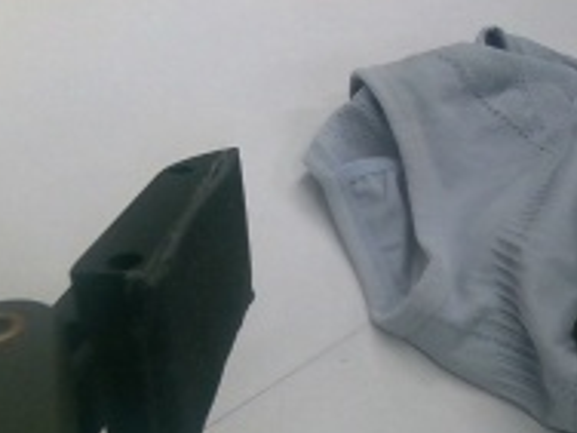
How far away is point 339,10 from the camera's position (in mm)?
481

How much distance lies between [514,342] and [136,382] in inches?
9.12

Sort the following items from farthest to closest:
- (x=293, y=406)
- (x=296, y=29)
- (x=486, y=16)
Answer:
(x=486, y=16) > (x=296, y=29) > (x=293, y=406)

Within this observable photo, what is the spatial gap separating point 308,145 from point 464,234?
10.8cm

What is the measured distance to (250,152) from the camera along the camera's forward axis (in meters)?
0.362

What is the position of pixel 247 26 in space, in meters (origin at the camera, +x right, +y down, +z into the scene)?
(-0.024, -0.121, 0.446)

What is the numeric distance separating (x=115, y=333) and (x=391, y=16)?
0.448 meters

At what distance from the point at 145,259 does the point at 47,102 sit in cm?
30.9

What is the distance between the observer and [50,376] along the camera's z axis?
0.227 ft

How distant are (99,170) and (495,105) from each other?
203mm

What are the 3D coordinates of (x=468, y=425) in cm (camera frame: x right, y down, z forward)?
(7.5, 8.7, 26.4)

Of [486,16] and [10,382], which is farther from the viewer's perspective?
[486,16]

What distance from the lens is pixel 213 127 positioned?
37.2cm

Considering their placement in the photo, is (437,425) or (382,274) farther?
(382,274)

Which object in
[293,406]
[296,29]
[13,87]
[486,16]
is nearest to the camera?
[293,406]

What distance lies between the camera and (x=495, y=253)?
295 millimetres

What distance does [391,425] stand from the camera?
0.260 m

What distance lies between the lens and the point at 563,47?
0.505 metres

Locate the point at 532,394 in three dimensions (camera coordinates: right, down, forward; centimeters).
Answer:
(10.5, 7.6, 27.0)

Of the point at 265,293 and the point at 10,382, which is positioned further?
the point at 265,293

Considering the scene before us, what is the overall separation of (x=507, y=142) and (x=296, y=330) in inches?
6.00

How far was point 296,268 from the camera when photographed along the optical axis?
311mm

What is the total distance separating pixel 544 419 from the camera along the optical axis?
266 mm
